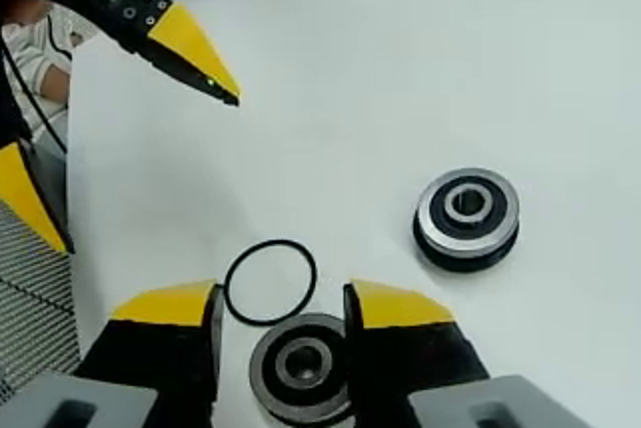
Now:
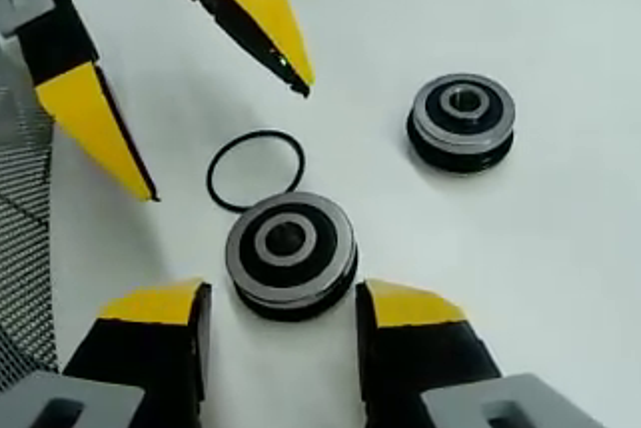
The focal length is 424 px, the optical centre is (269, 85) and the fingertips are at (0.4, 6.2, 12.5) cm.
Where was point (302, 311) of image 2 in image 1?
[320, 423]
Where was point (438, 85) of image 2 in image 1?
[441, 184]
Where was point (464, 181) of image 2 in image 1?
[471, 276]
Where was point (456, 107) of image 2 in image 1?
[460, 210]
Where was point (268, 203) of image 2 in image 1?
[286, 323]
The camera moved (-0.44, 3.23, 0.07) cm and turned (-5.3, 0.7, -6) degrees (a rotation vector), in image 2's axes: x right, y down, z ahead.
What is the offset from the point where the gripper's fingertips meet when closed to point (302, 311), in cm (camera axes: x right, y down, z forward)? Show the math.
Match in image 1: (320, 423)
Lens distortion: too large to triangulate
Depth ≈ 11.6 cm
Right of the camera ≈ 1.0 cm
Down from the camera ≈ 6.9 cm
From the fingertips = (right, down, depth) − fingertips = (1.0, 6.9, 11.6) − (0.4, 6.2, 12.5) = (0.6, 0.7, -0.9) cm
Would closing now pinch that exact spot? yes
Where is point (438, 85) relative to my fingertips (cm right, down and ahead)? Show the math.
Match in image 1: (441, 184)
Lens distortion: too large to triangulate
Depth ≈ 16.3 cm
Right of the camera ≈ 6.8 cm
Down from the camera ≈ 0.0 cm
From the fingertips = (right, down, depth) − fingertips = (6.8, 0.0, 16.3) − (0.4, 6.2, 12.5) = (6.4, -6.2, 3.8) cm
Would closing now pinch that exact spot? no
